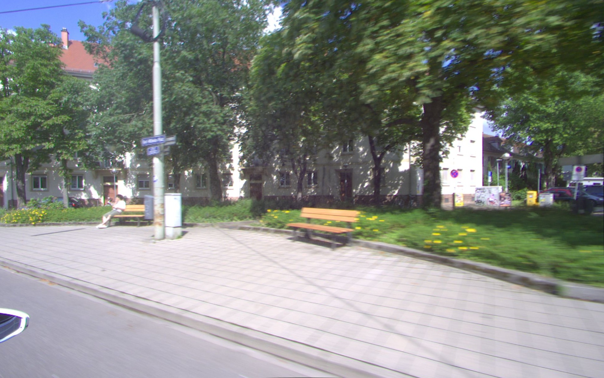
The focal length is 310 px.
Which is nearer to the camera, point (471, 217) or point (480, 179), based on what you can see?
point (471, 217)

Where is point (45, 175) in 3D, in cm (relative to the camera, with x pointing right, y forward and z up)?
(-2556, 3070, 179)

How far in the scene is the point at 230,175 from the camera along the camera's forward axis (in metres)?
33.7

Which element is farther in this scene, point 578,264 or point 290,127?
point 290,127

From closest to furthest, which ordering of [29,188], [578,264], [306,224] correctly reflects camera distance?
[578,264]
[306,224]
[29,188]

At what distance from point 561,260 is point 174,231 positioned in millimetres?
8986

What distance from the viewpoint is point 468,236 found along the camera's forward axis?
210 inches

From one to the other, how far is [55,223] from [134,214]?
3638 millimetres

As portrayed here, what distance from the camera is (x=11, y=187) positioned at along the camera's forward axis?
96.6 ft

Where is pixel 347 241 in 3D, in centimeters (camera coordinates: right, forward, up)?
(111, 755, -110)

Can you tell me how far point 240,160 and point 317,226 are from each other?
19359 millimetres

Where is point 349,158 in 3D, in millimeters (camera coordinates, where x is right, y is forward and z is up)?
(4579, 29870, 3362)

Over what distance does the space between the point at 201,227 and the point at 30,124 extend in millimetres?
12588

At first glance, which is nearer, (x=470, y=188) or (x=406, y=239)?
(x=406, y=239)

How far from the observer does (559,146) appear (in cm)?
3578

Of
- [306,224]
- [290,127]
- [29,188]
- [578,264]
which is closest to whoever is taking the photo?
[578,264]

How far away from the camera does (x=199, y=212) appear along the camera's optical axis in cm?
1283

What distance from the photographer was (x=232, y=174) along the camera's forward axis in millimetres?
33624

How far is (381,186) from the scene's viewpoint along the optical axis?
2836cm

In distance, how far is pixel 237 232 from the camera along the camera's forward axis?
10.4m

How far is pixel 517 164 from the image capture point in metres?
41.5

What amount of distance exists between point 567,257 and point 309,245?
4.95 metres

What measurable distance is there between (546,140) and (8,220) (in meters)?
46.2
